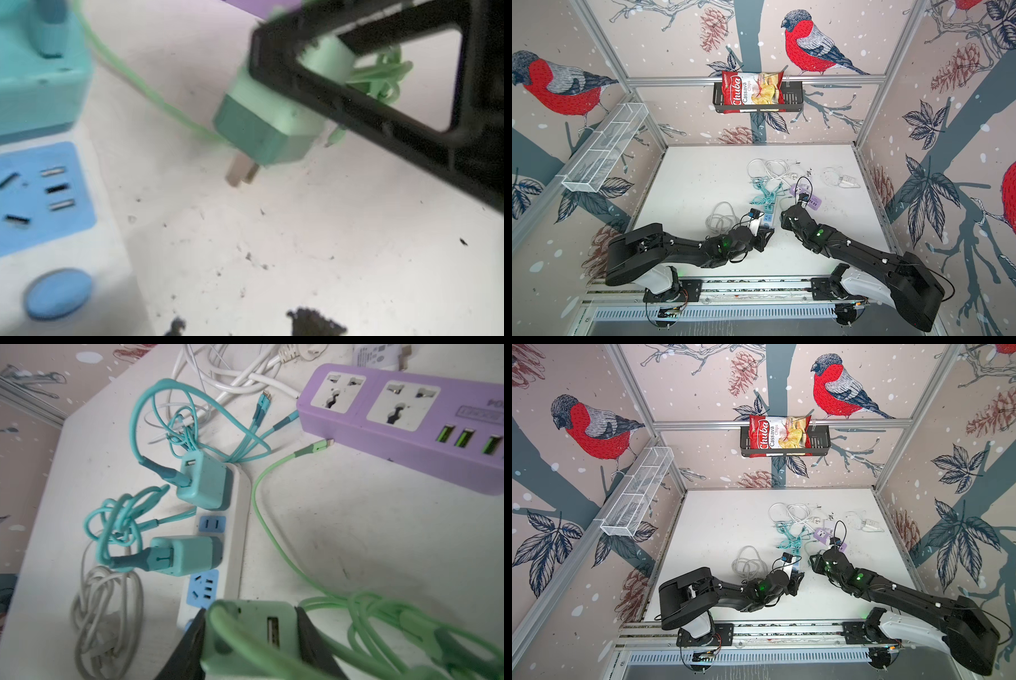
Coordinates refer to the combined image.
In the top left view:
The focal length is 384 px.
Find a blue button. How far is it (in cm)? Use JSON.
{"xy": [57, 294], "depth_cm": 12.1}
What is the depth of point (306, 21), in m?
0.11
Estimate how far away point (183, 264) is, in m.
0.17
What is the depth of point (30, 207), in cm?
13.2
